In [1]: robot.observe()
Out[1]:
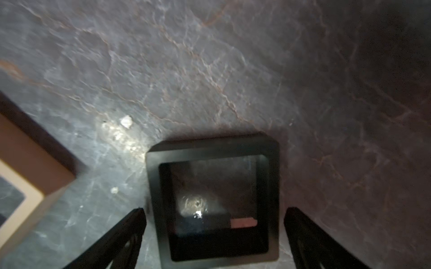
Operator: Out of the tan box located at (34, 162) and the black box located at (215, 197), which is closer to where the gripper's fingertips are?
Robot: the black box
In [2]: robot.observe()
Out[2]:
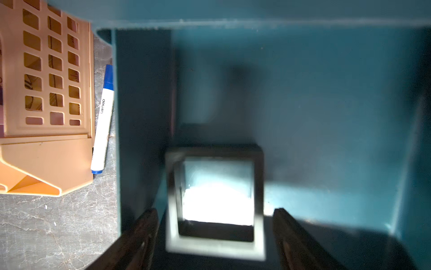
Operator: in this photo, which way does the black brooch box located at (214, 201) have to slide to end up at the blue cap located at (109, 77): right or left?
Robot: left
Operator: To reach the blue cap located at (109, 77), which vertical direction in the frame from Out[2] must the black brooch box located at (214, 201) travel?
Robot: up
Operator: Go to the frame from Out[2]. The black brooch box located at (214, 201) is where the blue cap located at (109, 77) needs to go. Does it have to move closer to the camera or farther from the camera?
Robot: closer
